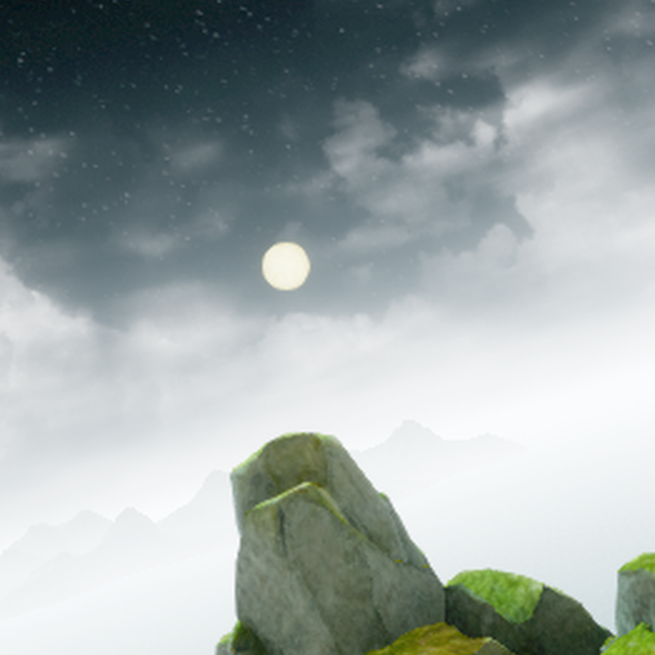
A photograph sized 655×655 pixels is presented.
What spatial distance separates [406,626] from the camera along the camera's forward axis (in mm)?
15093

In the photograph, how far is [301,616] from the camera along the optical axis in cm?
1475

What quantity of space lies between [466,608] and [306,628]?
2.65m

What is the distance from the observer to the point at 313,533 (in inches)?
590

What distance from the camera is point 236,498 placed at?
1690cm

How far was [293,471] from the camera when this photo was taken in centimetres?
1630

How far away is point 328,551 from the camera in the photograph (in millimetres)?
14908

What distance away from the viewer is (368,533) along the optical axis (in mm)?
16233

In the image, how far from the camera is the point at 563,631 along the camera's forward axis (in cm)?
1431

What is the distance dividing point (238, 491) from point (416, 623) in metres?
3.94

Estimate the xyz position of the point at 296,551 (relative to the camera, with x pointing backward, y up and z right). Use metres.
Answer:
(-14.87, -3.76, -0.70)

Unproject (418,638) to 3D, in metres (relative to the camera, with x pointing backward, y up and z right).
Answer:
(-14.44, -4.84, 1.27)

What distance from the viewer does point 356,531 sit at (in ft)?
50.0

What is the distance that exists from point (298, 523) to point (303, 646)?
1.83m

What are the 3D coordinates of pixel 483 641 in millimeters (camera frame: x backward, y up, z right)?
(-13522, -4519, 2130)
